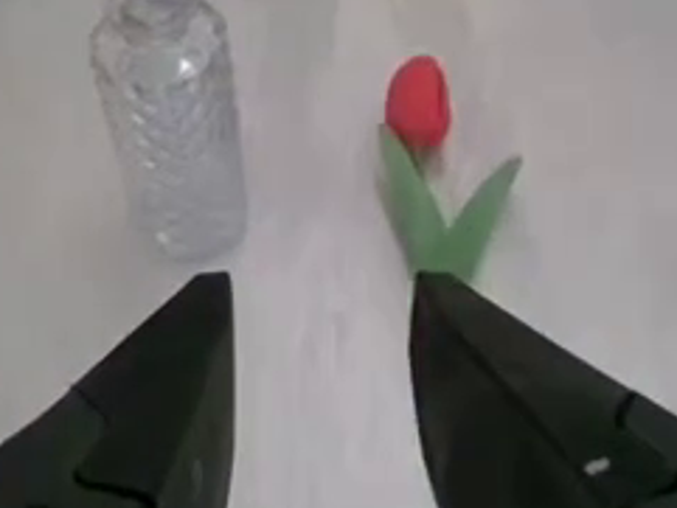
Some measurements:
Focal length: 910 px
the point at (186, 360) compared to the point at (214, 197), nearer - The point at (186, 360).
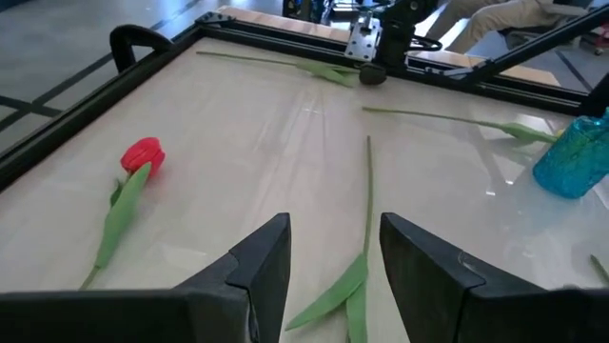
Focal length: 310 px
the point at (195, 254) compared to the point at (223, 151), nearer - The point at (195, 254).
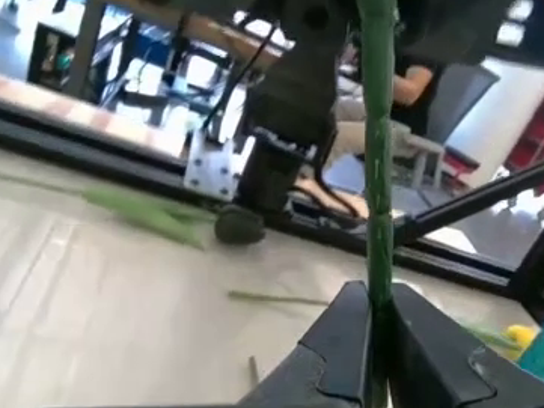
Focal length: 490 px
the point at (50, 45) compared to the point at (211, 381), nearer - The point at (211, 381).
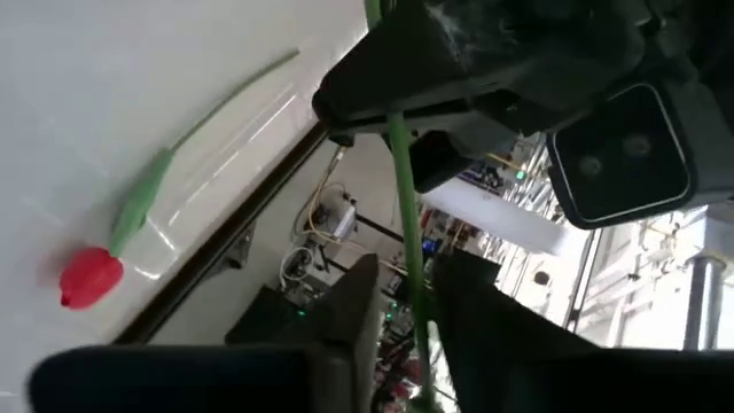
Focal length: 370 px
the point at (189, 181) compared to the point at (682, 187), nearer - The point at (682, 187).
